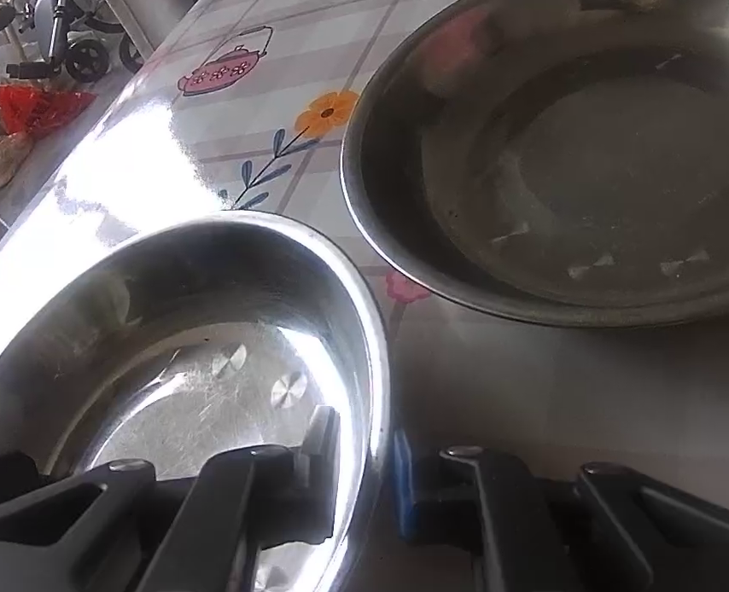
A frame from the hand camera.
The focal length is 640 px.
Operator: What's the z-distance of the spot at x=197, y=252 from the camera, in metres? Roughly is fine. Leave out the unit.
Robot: 0.21
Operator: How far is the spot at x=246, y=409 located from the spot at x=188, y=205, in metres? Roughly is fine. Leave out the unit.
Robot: 0.16
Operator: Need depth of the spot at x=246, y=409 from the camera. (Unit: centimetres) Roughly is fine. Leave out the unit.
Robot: 19
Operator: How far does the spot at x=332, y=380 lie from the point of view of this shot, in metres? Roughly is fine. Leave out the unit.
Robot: 0.18
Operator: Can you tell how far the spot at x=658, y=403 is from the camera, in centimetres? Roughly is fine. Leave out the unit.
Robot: 16
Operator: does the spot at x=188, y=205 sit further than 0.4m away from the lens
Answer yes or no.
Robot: No.
